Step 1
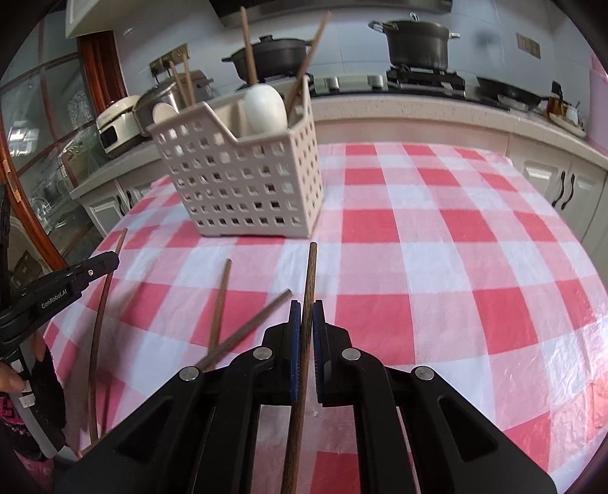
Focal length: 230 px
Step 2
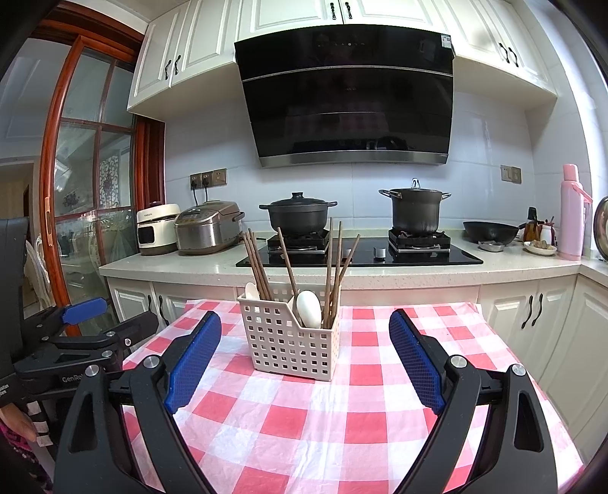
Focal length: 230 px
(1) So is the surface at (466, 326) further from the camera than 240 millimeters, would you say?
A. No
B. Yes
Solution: B
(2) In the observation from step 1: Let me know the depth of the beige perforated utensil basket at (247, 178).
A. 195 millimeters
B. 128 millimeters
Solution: A
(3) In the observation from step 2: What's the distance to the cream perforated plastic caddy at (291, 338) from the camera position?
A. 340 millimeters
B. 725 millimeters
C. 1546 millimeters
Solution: A
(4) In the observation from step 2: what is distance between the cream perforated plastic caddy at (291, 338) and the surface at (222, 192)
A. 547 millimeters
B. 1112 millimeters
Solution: B
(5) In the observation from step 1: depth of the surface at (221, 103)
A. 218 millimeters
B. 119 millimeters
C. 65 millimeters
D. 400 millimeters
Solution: A
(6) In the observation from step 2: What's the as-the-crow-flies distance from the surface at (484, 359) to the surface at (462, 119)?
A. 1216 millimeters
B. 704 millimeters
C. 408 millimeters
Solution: A
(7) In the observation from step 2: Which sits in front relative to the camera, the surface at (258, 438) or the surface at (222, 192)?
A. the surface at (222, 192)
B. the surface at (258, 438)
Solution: B
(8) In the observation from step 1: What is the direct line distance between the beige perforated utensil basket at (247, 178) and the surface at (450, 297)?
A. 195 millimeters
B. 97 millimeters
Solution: A
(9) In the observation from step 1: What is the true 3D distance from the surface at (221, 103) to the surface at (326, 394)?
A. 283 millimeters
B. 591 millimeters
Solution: A
